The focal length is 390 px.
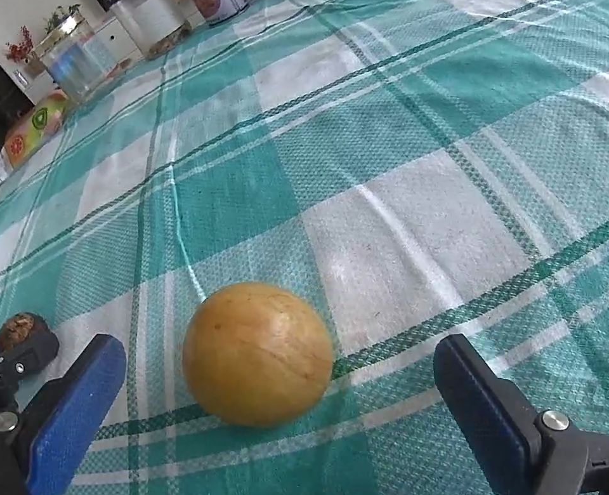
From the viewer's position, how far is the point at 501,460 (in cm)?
6.7

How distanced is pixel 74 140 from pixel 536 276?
487 mm

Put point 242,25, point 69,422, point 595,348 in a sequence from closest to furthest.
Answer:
point 69,422
point 595,348
point 242,25

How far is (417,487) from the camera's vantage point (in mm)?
99

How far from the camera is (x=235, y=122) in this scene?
0.831 feet

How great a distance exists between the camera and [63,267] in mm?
243

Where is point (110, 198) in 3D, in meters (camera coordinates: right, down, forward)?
(-0.148, -0.036, 0.271)

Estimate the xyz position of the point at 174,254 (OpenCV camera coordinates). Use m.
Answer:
(-0.070, 0.004, 0.202)

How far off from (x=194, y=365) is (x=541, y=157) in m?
0.162

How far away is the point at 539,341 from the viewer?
0.355 feet

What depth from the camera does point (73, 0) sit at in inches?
81.48

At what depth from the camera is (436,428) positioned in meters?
0.108

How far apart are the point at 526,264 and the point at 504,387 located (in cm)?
6.2

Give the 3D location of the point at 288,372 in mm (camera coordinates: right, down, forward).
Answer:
(-4, 35, 105)

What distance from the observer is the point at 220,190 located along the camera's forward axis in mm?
220

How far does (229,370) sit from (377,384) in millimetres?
51

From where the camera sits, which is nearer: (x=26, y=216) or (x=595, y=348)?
(x=595, y=348)

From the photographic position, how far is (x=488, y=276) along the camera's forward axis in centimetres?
13.0

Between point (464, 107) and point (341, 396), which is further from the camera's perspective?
point (464, 107)

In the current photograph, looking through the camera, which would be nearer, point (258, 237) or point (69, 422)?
point (69, 422)

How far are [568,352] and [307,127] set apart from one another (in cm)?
18.1

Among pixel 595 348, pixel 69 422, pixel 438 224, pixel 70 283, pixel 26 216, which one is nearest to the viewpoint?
pixel 69 422

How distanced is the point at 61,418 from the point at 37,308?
211 mm
